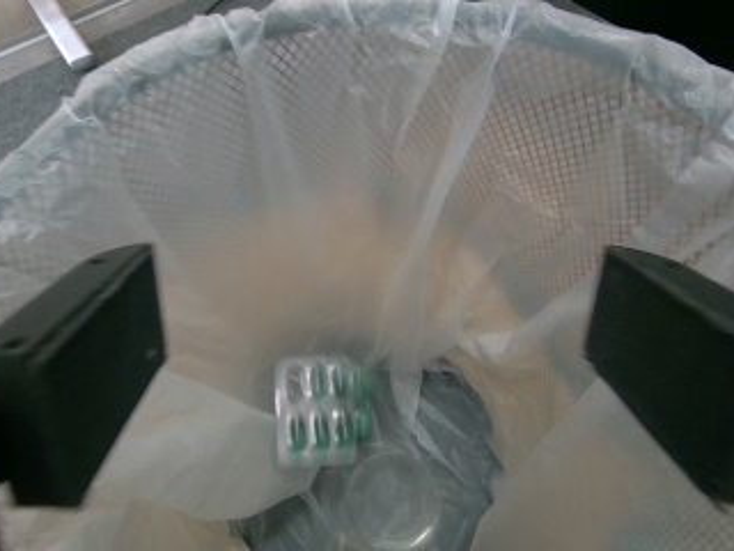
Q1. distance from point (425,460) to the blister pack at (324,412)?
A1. 8.6 centimetres

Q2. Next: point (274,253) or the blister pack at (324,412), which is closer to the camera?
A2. point (274,253)

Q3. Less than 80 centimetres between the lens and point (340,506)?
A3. yes

